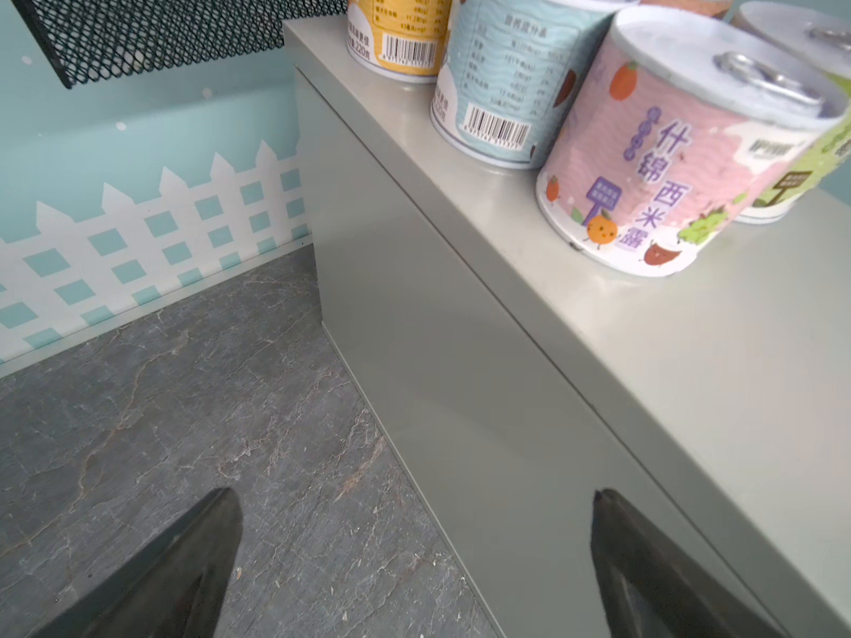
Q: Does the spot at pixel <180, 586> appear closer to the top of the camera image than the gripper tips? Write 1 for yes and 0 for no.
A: 0
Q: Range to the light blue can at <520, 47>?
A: roughly 136 mm
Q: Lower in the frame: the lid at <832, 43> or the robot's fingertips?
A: the robot's fingertips
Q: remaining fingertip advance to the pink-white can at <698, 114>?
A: roughly 51 mm
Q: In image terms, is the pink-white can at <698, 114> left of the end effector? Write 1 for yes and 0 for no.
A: 0
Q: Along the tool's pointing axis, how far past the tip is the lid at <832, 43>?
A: roughly 118 mm
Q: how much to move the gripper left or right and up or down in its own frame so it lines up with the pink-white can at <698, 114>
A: 83 mm to the right, then 88 mm up
